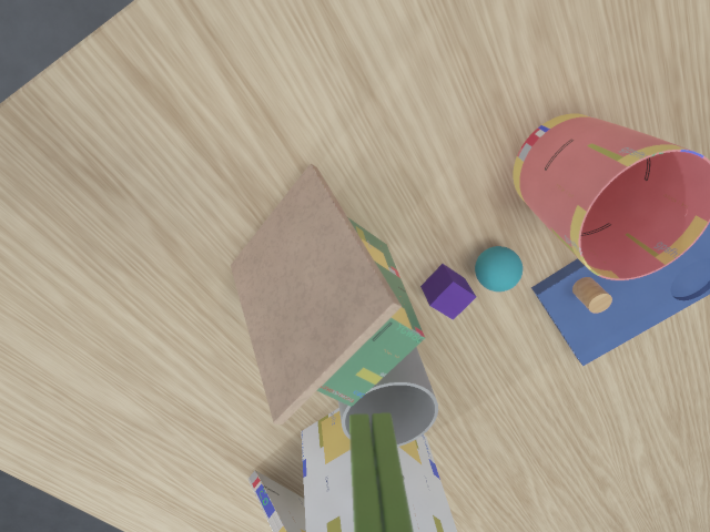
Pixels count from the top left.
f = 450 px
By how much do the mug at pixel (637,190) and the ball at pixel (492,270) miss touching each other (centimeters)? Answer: 3.6
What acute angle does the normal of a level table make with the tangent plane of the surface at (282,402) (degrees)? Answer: 18
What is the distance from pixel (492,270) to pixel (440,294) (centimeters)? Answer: 4.6
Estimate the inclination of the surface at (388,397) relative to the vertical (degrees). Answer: 0
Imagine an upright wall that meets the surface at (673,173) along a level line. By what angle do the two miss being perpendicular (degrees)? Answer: 88
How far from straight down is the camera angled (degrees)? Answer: 33
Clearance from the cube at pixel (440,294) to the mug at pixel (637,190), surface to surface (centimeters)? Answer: 8.3
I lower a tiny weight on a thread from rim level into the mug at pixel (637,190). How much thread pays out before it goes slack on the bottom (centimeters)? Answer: 9.9
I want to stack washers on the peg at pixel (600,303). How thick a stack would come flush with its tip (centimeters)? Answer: 2.7
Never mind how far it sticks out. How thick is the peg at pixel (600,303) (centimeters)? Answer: 2.2
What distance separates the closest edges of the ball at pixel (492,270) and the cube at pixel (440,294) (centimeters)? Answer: 0.9
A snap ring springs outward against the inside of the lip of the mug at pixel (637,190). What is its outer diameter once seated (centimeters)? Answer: 8.7
